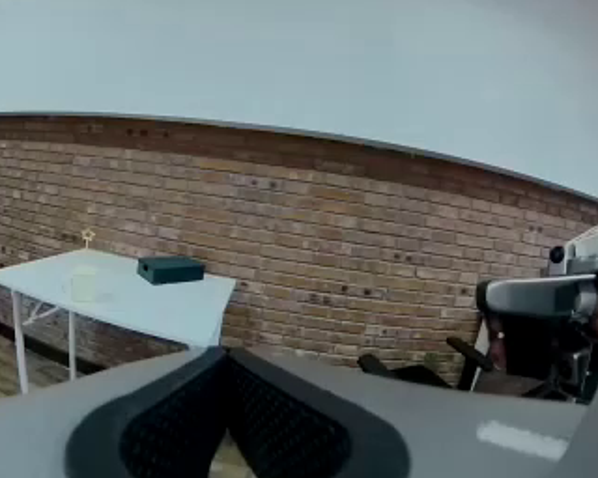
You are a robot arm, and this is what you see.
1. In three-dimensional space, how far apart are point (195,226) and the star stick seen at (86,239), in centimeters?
58.9 centimeters
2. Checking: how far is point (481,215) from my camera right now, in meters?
1.343 meters
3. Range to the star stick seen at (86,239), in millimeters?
1140 millimeters
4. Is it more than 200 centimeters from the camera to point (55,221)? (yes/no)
no
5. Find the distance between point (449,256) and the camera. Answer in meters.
1.345 meters
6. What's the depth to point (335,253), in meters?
1.279 meters
